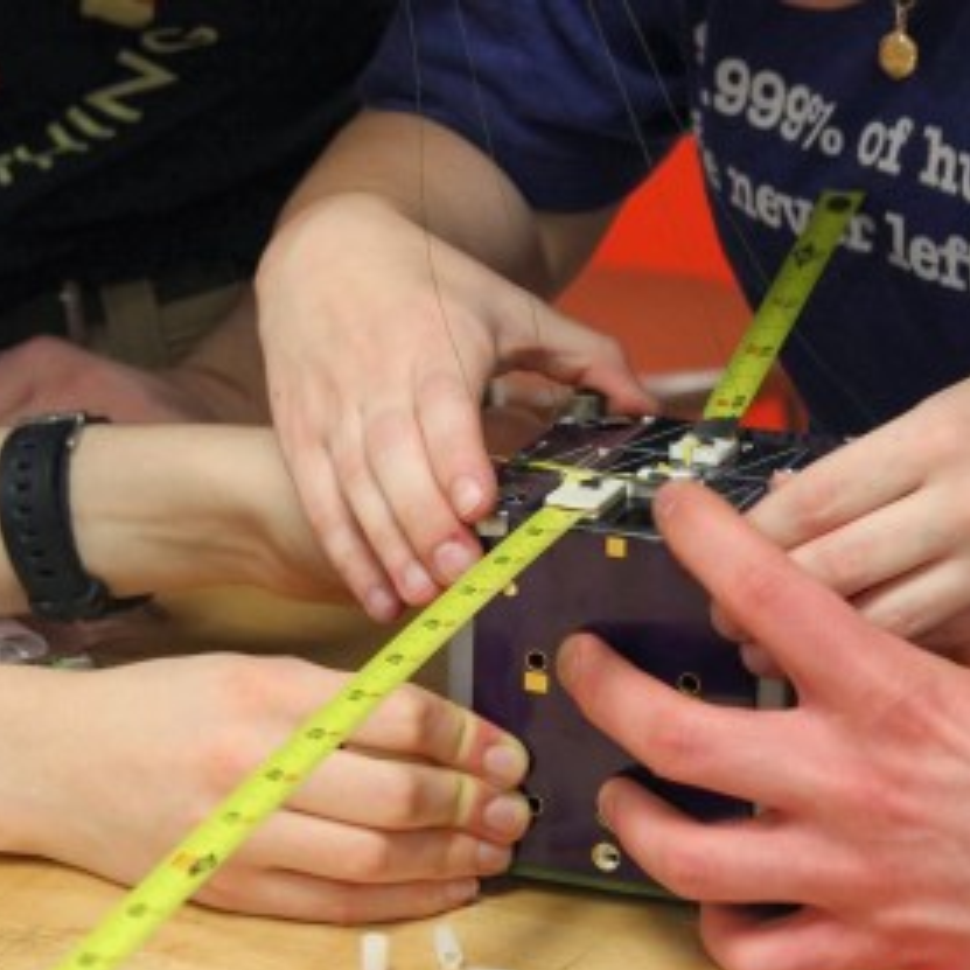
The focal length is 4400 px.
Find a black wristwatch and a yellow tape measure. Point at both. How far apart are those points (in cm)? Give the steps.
Black wristwatch: pixel (47, 520), depth ~ 150.0 cm
Yellow tape measure: pixel (782, 306), depth ~ 148.0 cm
Offset across the image ~ 26.0 cm
Depth offset = 150.0 - 148.0 = 2.0 cm
Straight-line distance = sqrt(offset across the image**2 + depth offset**2) = sqrt(26.0**2 + 2.0**2) = 26.1 cm
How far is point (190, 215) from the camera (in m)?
1.756
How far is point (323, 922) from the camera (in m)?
1.333
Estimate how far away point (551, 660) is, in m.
1.323
